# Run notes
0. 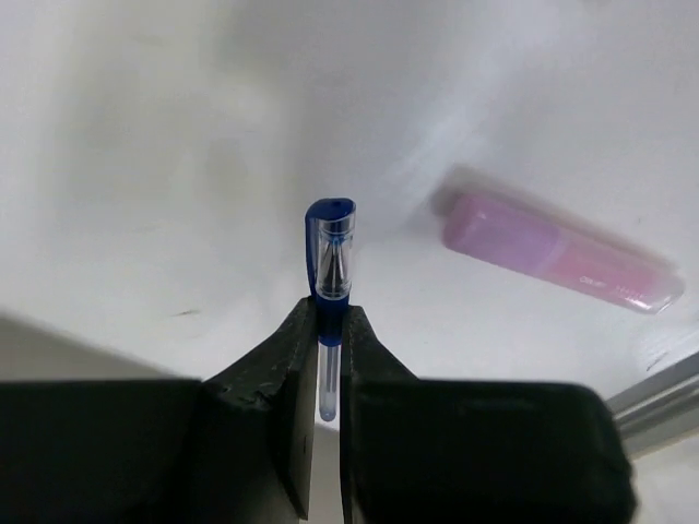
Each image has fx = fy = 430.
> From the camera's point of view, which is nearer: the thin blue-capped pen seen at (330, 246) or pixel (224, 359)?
Closer: the thin blue-capped pen seen at (330, 246)
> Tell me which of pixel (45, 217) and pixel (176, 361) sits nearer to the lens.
Pixel (45, 217) is closer.
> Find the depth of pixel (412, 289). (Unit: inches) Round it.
Pixel (412, 289) sits about 8in away.
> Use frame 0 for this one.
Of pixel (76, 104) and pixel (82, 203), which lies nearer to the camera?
Pixel (76, 104), it seems.
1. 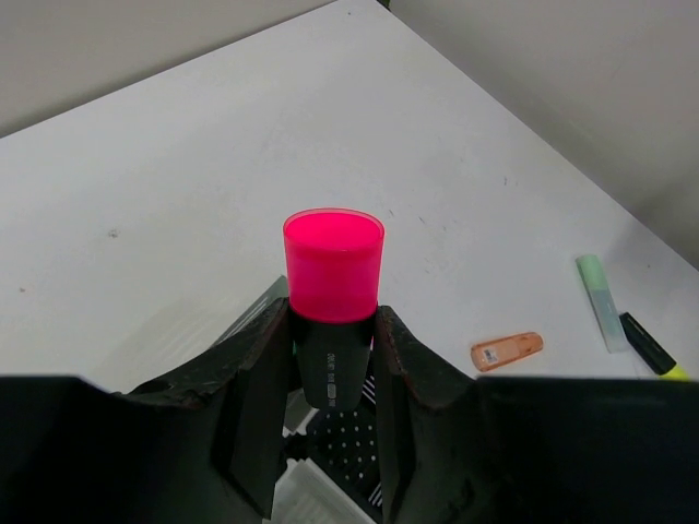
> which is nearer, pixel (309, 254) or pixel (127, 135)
The closer one is pixel (309, 254).
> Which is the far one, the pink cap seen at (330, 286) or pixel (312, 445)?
Pixel (312, 445) is the farther one.
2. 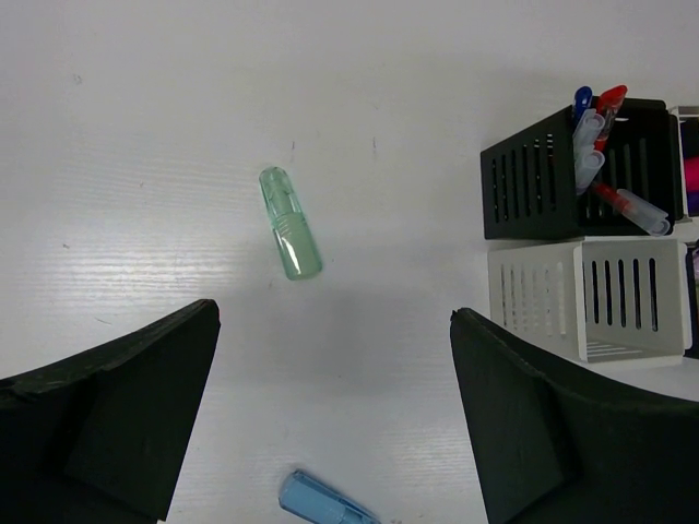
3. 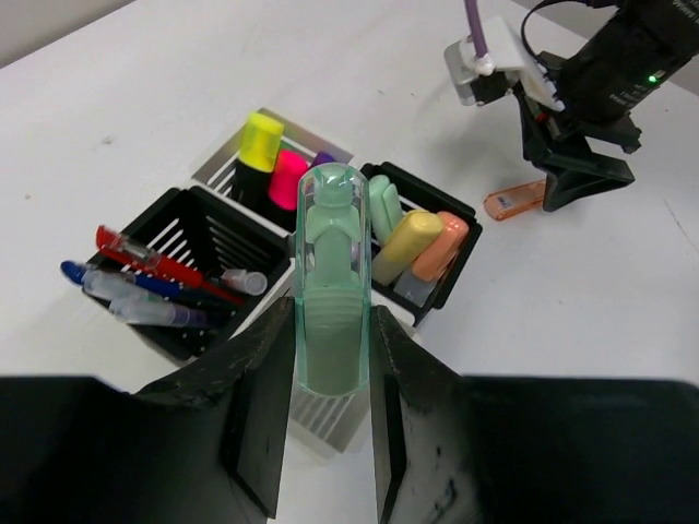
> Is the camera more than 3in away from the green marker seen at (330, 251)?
Yes.
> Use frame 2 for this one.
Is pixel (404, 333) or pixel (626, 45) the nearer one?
I'd say pixel (404, 333).
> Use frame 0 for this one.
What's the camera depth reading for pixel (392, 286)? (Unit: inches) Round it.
Close to 8in.
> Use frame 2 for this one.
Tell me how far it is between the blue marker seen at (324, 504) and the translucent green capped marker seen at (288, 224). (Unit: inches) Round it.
Around 8in, point to point.
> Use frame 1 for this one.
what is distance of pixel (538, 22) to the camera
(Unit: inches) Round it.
Approximately 23in.
